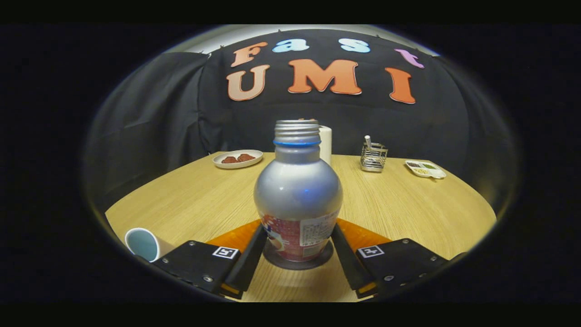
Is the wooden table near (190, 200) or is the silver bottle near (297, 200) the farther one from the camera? Probably the wooden table.
